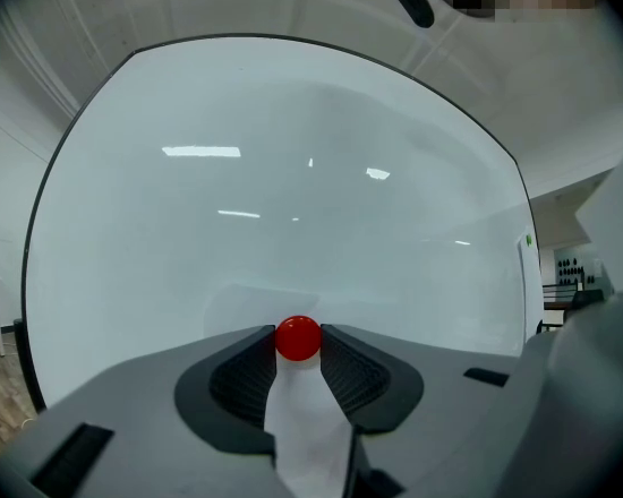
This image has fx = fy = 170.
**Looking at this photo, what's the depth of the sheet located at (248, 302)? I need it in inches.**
5.0 inches

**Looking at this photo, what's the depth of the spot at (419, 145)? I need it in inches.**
7.6 inches

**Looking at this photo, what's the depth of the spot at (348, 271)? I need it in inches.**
5.8 inches

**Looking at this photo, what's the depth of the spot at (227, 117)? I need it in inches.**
5.5 inches

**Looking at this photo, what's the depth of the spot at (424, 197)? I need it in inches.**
7.1 inches

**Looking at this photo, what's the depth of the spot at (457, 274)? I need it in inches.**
7.1 inches

